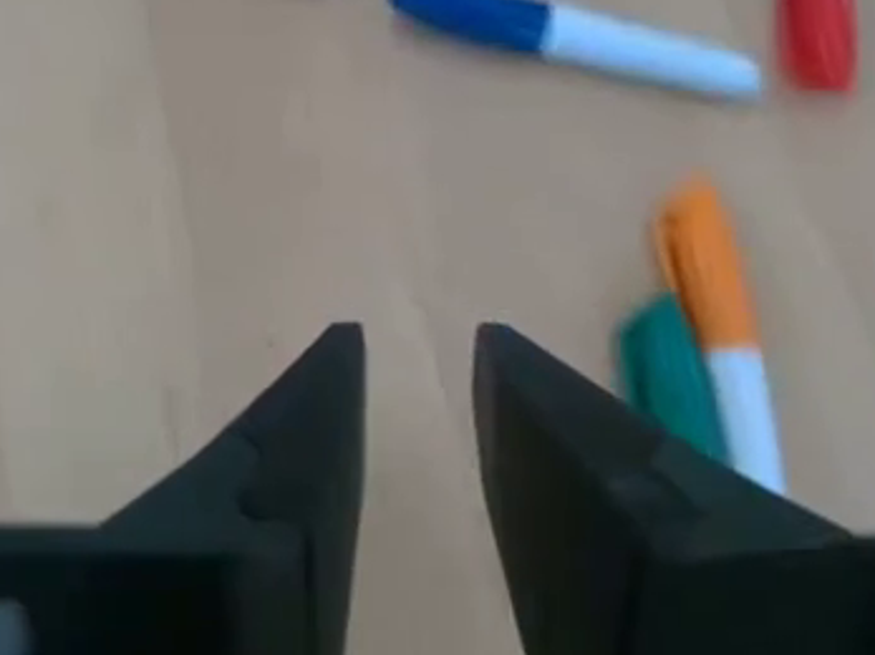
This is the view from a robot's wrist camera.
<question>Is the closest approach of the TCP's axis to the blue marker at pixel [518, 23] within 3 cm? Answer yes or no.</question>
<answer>No.</answer>
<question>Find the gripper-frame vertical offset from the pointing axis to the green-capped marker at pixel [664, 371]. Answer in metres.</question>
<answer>It's 0.030 m down.</answer>
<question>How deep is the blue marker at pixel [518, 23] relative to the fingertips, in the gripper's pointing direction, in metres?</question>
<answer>About 0.103 m, forward only.</answer>
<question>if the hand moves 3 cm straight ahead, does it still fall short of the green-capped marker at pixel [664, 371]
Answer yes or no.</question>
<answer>Yes.</answer>
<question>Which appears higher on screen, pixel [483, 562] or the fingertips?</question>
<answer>The fingertips are higher in the image.</answer>
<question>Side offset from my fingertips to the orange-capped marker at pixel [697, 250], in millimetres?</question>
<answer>Just about 66 mm to the right.</answer>
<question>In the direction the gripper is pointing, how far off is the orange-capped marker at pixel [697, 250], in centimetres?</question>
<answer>6.9 cm from the fingertips.</answer>
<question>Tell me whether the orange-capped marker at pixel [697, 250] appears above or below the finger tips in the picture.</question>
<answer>In the picture, the orange-capped marker at pixel [697, 250] is above the finger tips.</answer>
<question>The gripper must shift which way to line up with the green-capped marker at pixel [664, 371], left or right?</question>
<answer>Pretty sure it's right.</answer>
